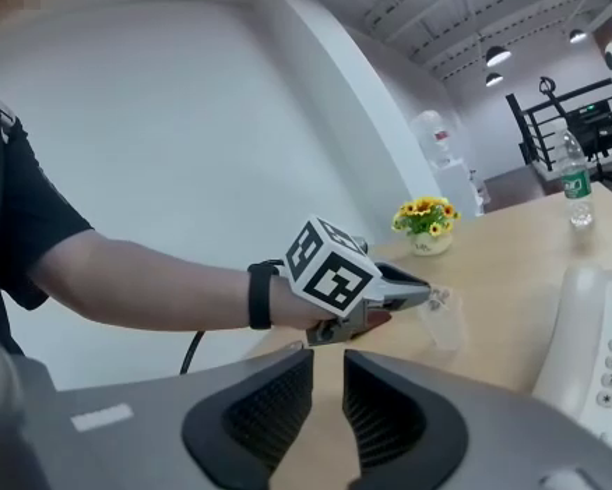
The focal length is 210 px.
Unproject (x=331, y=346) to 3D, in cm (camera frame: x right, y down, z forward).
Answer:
(5.5, 23.0, 44.3)

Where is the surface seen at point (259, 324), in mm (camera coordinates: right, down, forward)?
(-55, 91, 233)

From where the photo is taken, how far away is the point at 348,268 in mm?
191

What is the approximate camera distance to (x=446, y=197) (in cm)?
141.4

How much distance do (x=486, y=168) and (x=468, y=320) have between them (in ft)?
19.151

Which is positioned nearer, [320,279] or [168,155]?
[320,279]

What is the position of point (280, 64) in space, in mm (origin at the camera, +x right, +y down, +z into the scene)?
(-180, -1081, 1058)

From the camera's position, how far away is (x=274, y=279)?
0.239 metres

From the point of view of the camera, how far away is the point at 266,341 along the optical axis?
67.6cm

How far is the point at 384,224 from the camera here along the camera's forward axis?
1173 millimetres

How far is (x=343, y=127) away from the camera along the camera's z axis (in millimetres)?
1083

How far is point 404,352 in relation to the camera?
0.314 m

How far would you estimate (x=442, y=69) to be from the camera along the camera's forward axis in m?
3.563

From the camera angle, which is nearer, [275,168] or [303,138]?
[275,168]

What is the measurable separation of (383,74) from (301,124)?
2.124 meters

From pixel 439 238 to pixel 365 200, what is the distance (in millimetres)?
721

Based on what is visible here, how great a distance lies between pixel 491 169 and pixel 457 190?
14.345ft

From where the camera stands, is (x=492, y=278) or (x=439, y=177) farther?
(x=439, y=177)

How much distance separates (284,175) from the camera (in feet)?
3.025

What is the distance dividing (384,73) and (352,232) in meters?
2.545

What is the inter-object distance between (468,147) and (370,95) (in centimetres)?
469.7

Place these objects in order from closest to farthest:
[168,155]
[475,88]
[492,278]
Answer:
[492,278]
[168,155]
[475,88]

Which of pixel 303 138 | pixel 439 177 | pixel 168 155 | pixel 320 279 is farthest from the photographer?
pixel 439 177
